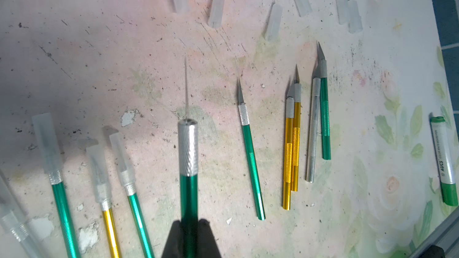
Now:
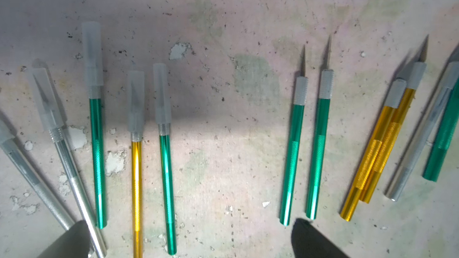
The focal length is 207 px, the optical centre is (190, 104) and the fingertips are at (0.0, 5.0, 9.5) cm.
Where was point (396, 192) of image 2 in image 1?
[311, 175]
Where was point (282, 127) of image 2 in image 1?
[224, 154]
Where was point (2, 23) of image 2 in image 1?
out of view
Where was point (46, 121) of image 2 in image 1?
[7, 223]
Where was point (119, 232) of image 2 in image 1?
out of view
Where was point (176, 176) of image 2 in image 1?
[150, 227]
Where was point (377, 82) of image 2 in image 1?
[277, 103]
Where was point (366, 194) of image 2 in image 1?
[294, 184]
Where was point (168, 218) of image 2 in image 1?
out of view
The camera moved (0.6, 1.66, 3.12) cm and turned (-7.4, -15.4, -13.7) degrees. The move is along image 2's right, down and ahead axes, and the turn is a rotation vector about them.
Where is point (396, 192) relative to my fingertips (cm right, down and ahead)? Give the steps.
Match in image 1: (311, 175)
Lens distortion: small
Corrected for the turn = (311, 175) rotated by (7.4, 15.4, 13.7) degrees = (369, 195)
Disparity in x = 369 − 396 = -27 px
Pixels from centre = 369 − 190 = 179 px
Depth = (focal length × move right − pixels from centre × move ahead) ÷ disparity = (207 × 0.6 − 179 × 3.12) ÷ (-27) = (124.2 − 558.48) ÷ (-27) = -434.28 ÷ (-27) = 16.1 cm
Right of the camera ≈ 16.1 cm
Down from the camera ≈ 6.3 cm
Offset = (right, down, depth) − fingertips = (16.1, 6.3, 16.1) − (0.0, 5.0, 9.5) = (16.1, 1.3, 6.6) cm
Between the fingers? no
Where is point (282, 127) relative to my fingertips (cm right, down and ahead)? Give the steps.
Match in image 1: (224, 154)
Lens distortion: small, but non-square pixels can throw off triangulation
Estimated depth ≈ 16.3 cm
Right of the camera = (x − centre x) × depth ÷ focal length = (282 − 190) × 16.3 ÷ 207 = 7.2 cm
Down from the camera = (y − centre y) × depth ÷ focal length = (127 − 104) × 16.3 ÷ 207 = 1.8 cm
Offset = (right, down, depth) − fingertips = (7.2, 1.8, 16.3) − (0.0, 5.0, 9.5) = (7.2, -3.2, 6.8) cm
Between the fingers? no
